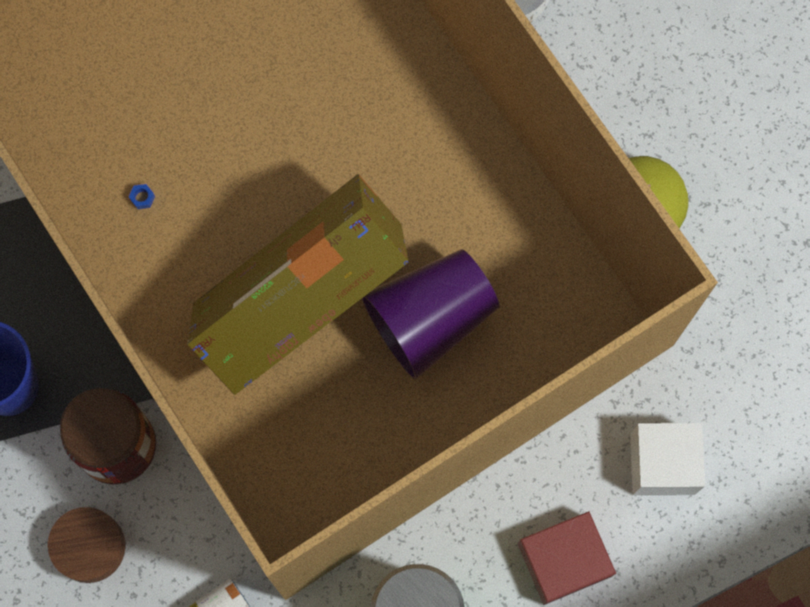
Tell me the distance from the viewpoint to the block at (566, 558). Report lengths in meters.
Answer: 1.47m.
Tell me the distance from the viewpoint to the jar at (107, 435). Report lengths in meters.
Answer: 1.43m.
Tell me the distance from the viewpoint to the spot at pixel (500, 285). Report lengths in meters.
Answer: 1.56m.
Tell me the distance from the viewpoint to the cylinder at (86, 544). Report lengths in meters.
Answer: 1.48m.
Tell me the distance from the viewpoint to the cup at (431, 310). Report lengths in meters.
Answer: 1.47m.
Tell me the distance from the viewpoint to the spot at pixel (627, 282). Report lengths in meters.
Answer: 1.54m.
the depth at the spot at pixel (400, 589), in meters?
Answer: 1.39m.
